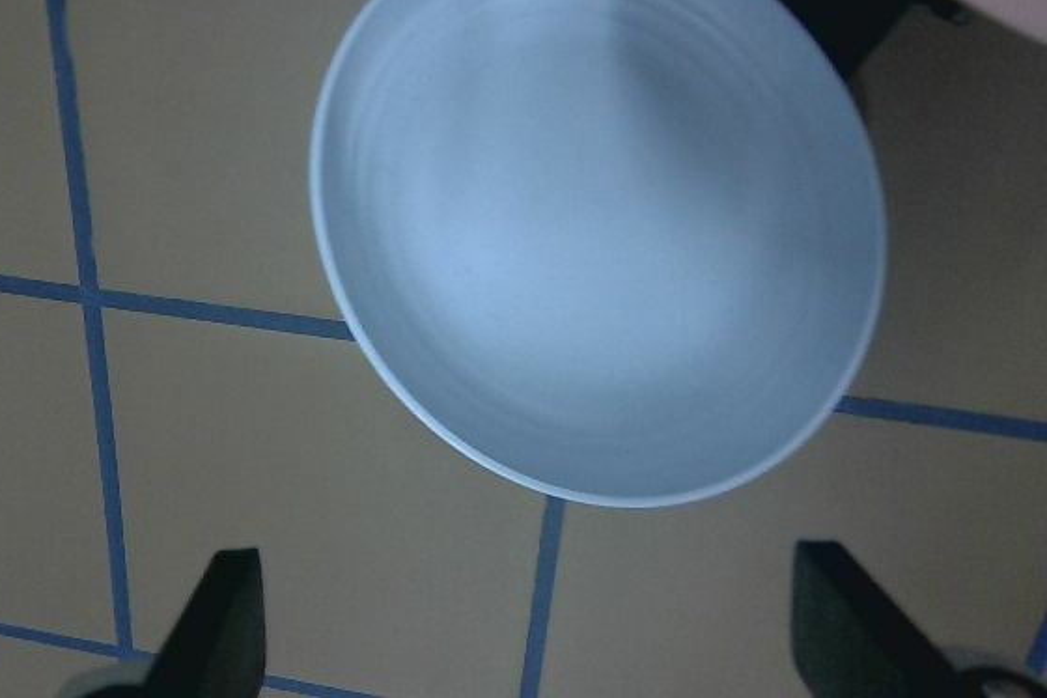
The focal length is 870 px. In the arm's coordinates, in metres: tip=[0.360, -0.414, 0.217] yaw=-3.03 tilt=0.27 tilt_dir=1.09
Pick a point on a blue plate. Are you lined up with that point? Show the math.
Blue plate: pixel (598, 204)
Going straight down, the gripper lands at: (564, 224)
Error right in the picture ~ 0.014 m
Error up in the picture ~ 0.008 m
Picture right, in the arm's axes = (cos(yaw), sin(yaw)) = (cos(-3.03), sin(-3.03)) = (-0.994, -0.111)
Picture up, in the arm's axes = (-sin(yaw), cos(yaw)) = (0.111, -0.994)
Move = error right * picture right + error up * picture up = 0.014 * (-0.994, -0.111) + 0.008 * (0.111, -0.994) = (-0.013, -0.010) m
Target = tip + move = (0.360, -0.414) + (-0.013, -0.010) = (0.347, -0.424) m
Length of the move = sqrt((-0.013)**2 + (-0.010)**2) = 0.016 m
Lined up (within 0.02 m)? 0.016 < 0.02, so yes
